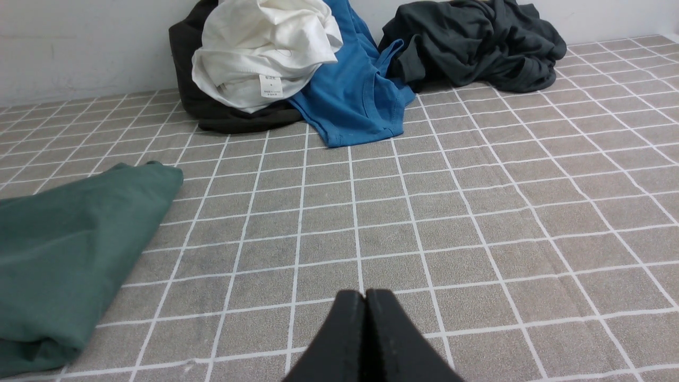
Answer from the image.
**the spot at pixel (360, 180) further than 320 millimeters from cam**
Yes.

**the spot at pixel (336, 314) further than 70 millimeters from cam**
Yes.

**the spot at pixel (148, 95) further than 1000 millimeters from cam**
No.

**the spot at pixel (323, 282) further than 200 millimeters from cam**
Yes.

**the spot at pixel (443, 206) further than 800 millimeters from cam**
No.

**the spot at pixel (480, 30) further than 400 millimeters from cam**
Yes.

